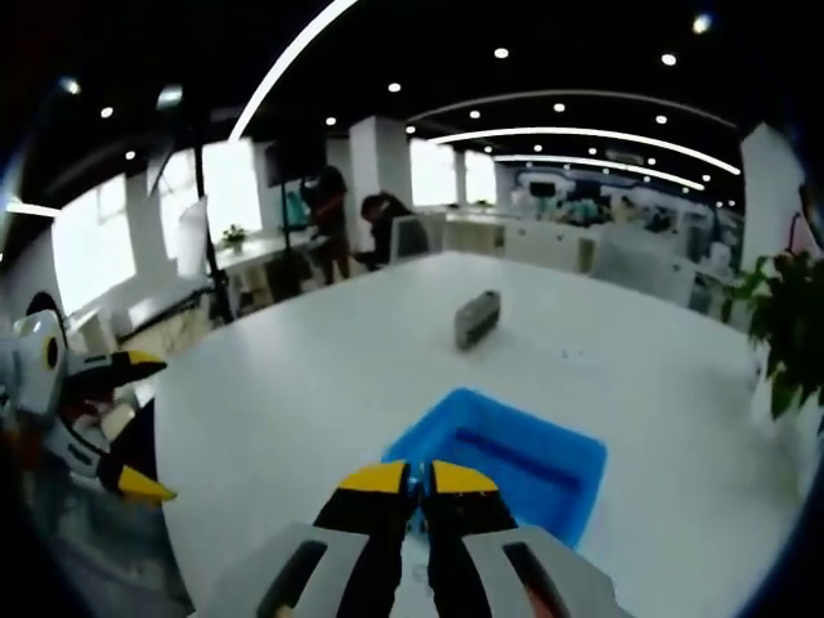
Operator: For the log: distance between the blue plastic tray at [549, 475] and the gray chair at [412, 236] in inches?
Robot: Approximately 65.5 inches.
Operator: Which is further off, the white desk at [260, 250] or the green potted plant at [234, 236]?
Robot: The green potted plant, it's more distant.
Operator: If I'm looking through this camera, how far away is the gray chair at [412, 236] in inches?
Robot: Roughly 66.9 inches from the viewpoint.
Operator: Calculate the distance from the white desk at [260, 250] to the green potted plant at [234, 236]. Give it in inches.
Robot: They're about 31.0 inches apart.
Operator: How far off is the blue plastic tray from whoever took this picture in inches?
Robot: It's about 8.5 inches away.
